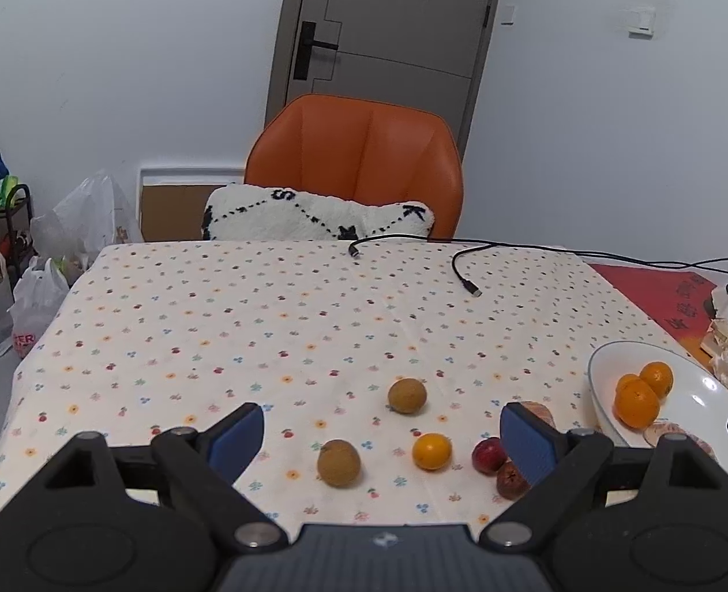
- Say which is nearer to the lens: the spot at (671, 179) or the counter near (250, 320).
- the counter near (250, 320)
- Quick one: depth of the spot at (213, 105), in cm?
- 145.2 centimeters
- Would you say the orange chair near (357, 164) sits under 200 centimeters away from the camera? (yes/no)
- yes
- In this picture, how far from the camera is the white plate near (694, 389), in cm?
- 33.5 centimeters
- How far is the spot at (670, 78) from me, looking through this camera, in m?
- 0.823 meters
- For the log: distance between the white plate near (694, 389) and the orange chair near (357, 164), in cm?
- 81.3 centimeters
